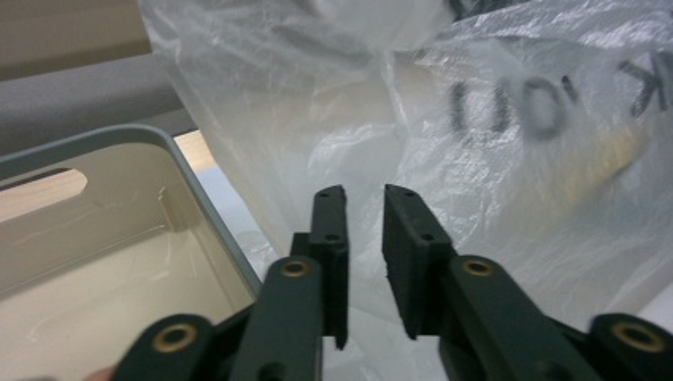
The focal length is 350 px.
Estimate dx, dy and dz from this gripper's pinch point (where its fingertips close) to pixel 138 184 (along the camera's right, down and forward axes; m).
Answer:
(-0.144, -0.012, 0.120)

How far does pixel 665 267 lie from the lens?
0.804 ft

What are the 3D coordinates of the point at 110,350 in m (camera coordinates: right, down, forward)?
(-0.131, 0.092, 0.199)

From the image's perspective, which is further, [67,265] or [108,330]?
[67,265]

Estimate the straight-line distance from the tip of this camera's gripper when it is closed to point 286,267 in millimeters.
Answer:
46

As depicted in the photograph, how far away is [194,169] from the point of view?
337 mm

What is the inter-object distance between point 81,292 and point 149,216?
0.063 metres

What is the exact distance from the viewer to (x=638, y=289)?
0.763 feet

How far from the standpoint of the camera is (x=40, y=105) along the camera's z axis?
1.686 m

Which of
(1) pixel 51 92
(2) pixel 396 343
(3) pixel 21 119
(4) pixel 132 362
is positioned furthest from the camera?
(1) pixel 51 92

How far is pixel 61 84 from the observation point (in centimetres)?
183.2

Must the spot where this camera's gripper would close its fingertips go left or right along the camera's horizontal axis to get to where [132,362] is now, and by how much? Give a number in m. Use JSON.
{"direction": "left", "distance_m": 0.041}

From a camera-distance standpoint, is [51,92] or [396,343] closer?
[396,343]

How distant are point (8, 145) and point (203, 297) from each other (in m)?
1.826

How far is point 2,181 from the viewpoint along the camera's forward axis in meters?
0.190

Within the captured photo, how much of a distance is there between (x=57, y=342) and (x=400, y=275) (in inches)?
8.86

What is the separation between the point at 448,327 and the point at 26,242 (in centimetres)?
26.2

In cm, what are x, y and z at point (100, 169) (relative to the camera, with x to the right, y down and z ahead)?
(-14.9, -1.4, 21.7)

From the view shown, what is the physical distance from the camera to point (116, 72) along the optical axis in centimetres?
195.3

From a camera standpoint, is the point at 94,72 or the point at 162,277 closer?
the point at 162,277

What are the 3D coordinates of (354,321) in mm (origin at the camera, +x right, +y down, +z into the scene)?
(12, 81, 215)

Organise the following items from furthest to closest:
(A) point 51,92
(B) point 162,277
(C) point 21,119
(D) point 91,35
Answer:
(A) point 51,92
(C) point 21,119
(D) point 91,35
(B) point 162,277

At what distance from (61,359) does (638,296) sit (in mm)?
363

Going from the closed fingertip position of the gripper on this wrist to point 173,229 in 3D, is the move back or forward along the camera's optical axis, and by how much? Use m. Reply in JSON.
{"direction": "forward", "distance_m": 0.143}

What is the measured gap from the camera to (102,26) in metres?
1.204

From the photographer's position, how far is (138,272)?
0.235m

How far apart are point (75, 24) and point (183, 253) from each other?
134.6cm
